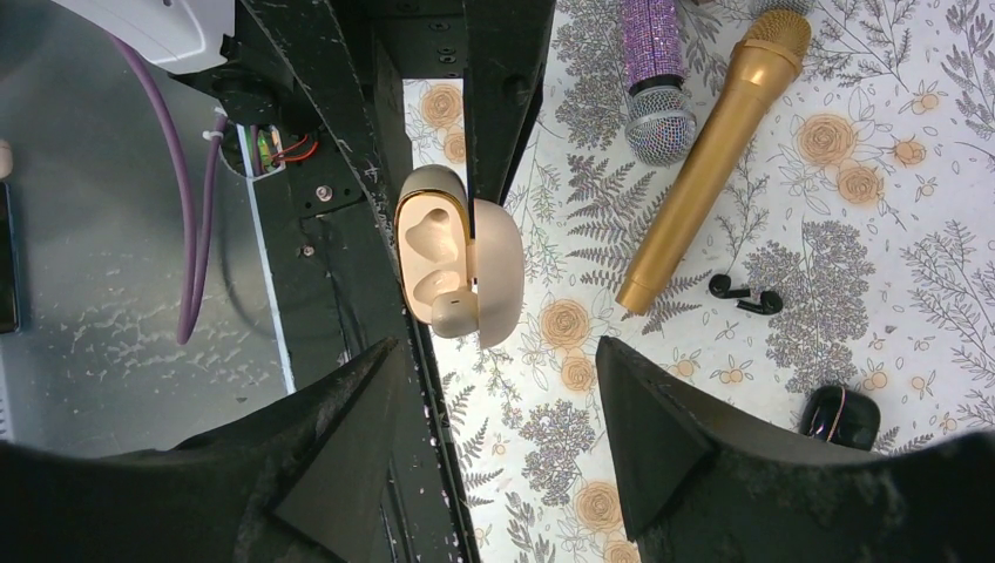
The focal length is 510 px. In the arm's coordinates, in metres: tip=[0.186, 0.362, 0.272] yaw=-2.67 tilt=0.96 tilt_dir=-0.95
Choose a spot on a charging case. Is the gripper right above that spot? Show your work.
Charging case: pixel (451, 263)
Where the gripper would land: (512, 346)
Error right in the image ~ -0.018 m
Error up in the image ~ 0.027 m
Image right, in the arm's axes = (cos(yaw), sin(yaw)) = (cos(-2.67), sin(-2.67)) = (-0.891, -0.454)
Image up, in the arm's axes = (-sin(yaw), cos(yaw)) = (0.454, -0.891)
Move = error right * image right + error up * image up = -0.018 * (-0.891, -0.454) + 0.027 * (0.454, -0.891) = (0.028, -0.016) m
Target = tip + move = (0.186, 0.362) + (0.028, -0.016) = (0.214, 0.346) m
Length of the move = sqrt(0.028**2 + (-0.016)**2) = 0.032 m
Lined up (within 0.02 m)? 0.032 >= 0.02, so no
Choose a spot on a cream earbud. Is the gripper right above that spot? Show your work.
Cream earbud: pixel (454, 323)
Where the gripper would land: (512, 346)
Error right in the image ~ -0.015 m
Error up in the image ~ 0.008 m
Image right, in the arm's axes = (cos(yaw), sin(yaw)) = (cos(-2.67), sin(-2.67)) = (-0.891, -0.454)
Image up, in the arm's axes = (-sin(yaw), cos(yaw)) = (0.454, -0.891)
Move = error right * image right + error up * image up = -0.015 * (-0.891, -0.454) + 0.008 * (0.454, -0.891) = (0.017, 0.000) m
Target = tip + move = (0.186, 0.362) + (0.017, 0.000) = (0.203, 0.362) m
Length of the move = sqrt(0.017**2 + 0.000**2) = 0.017 m
Lined up (within 0.02 m)? 0.017 < 0.02, so yes
